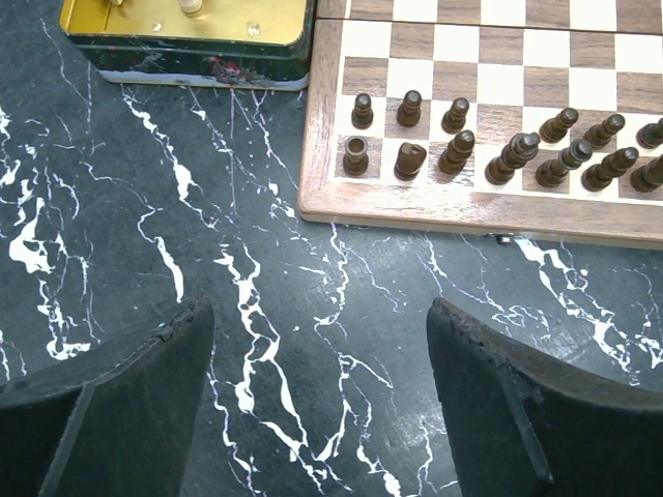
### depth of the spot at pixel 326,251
About 316 millimeters

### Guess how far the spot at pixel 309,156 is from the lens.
About 303 millimeters

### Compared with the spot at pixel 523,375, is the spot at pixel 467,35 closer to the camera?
No

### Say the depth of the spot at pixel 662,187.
About 289 millimeters

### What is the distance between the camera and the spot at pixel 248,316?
About 309 millimeters

